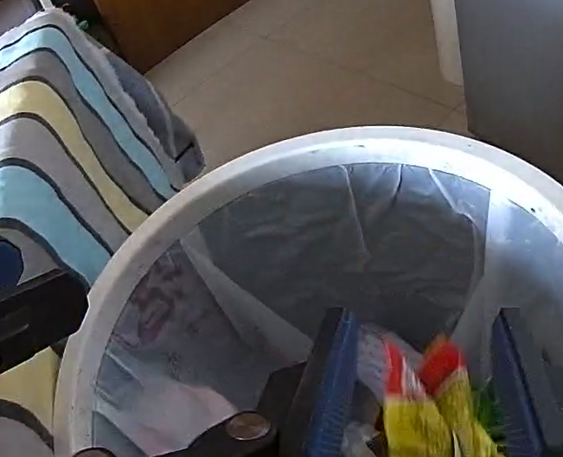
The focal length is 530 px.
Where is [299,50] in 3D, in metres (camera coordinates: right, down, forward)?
(0.032, -0.416, 1.209)

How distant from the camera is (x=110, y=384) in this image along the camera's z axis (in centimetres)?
23.8

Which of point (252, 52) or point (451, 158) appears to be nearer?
point (451, 158)

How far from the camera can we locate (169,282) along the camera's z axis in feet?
0.897

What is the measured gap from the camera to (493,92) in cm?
69.7

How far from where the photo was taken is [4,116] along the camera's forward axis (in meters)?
0.326

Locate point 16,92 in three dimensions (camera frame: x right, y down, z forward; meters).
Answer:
(-0.198, -0.091, 0.345)

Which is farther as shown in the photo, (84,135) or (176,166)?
(176,166)

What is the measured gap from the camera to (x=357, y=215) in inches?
11.13

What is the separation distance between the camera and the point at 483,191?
0.740 feet

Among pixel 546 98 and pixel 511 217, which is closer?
pixel 511 217

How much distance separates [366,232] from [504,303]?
8.6 cm

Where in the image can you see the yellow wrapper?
(441, 441)

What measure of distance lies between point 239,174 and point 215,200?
0.018 m

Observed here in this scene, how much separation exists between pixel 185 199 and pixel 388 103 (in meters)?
0.800

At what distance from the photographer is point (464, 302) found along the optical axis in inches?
11.34

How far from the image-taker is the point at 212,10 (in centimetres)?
141.4

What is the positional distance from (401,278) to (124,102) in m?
0.356
